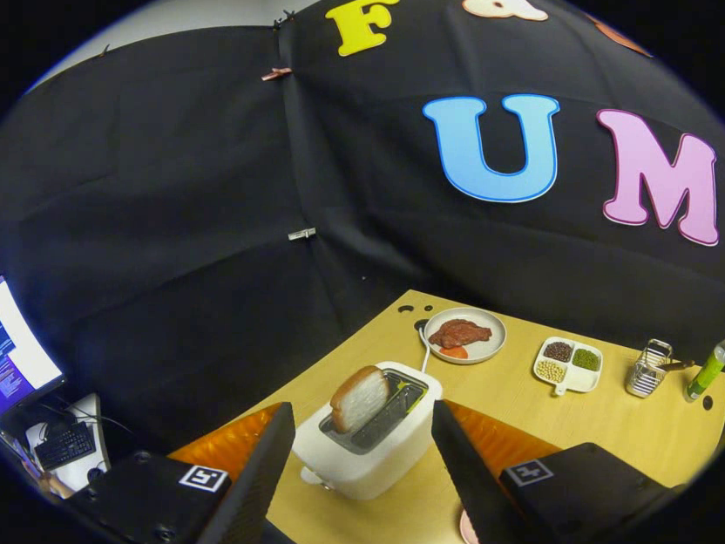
Q: I'm wondering how far the white toaster at (370,440) is from the wooden table at (540,405).
A: 14.3 in
Q: I'm wondering how far the spot at pixel (441,91) is from the spot at pixel (390,214).
A: 18.1 in
Q: I'm wondering how far the spot at pixel (382,228) is from the spot at pixel (389,228).
A: 1.1 in
Q: I'm wondering how far the spot at pixel (204,168) is from the spot at pixel (216,438).
A: 33.0 in
Q: Say whether the white toaster at (370,440) is located less than 5 in from the camera that shot this. Yes or no?
A: No
